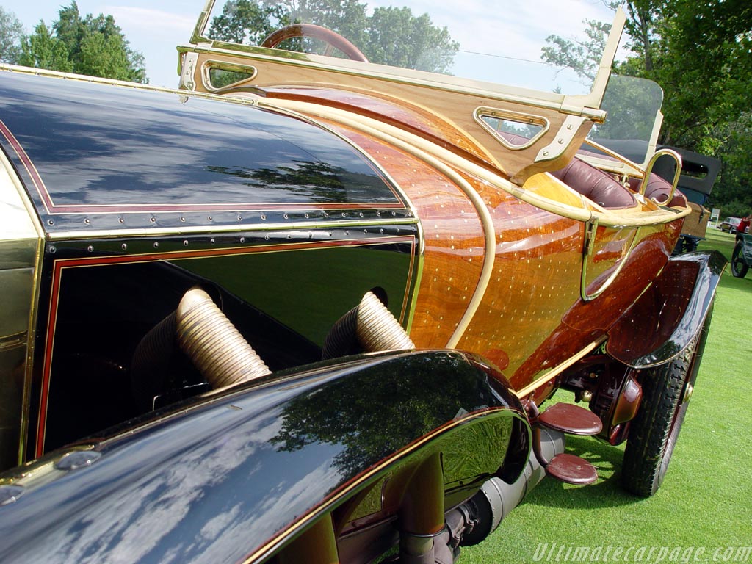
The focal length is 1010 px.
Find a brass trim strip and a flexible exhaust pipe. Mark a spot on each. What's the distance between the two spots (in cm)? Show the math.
Brass trim strip: at (225, 228), depth ≈ 201.7 cm
Flexible exhaust pipe: at (215, 342), depth ≈ 201.1 cm
Offset across the image ≈ 22.8 cm
Depth offset = 201.7 - 201.1 = 0.6 cm
Distance = sqrt(offset across the image^2 + depth offset^2) = sqrt(22.8^2 + 0.6^2) = 22.8 cm
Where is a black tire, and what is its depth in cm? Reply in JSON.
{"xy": [660, 418], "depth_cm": 346.4}
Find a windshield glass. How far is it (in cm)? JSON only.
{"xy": [629, 117], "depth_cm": 442.3}
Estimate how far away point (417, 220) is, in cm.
235.7
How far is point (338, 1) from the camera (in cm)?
327.5
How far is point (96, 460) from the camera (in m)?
1.73
